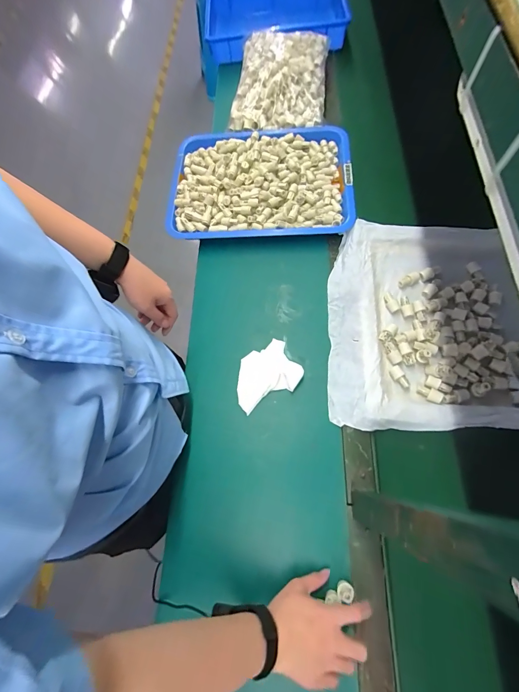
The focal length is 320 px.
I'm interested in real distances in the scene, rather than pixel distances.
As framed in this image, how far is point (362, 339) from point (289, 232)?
0.289 meters

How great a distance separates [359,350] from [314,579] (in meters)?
0.384

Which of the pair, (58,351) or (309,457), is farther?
(309,457)

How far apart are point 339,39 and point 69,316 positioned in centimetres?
129.8

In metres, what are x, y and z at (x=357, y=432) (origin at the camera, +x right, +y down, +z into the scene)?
(0.177, 0.156, 0.569)

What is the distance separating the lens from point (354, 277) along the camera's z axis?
2.165 feet

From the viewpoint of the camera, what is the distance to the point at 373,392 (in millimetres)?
578

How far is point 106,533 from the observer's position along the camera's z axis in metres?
0.409

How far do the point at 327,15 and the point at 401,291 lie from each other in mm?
988

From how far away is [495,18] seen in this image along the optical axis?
23.5 centimetres

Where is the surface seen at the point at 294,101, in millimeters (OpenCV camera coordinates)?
(91, -648, 837)

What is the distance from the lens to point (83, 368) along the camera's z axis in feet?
0.858

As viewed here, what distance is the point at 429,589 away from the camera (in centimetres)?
56.8

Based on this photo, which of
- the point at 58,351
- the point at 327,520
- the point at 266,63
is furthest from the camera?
the point at 266,63

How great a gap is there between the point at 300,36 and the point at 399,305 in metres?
0.843

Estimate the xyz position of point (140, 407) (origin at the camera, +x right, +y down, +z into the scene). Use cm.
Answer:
(-13.0, 6.7, 34.6)

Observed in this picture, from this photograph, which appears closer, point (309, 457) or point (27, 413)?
point (27, 413)

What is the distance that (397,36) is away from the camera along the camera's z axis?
0.597 m

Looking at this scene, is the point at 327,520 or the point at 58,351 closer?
the point at 58,351

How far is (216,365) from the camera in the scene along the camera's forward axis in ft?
2.124

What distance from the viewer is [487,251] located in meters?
0.676

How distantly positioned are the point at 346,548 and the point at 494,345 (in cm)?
44.6

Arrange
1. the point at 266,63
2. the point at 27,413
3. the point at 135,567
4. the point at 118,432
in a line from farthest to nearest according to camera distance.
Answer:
the point at 266,63
the point at 135,567
the point at 118,432
the point at 27,413
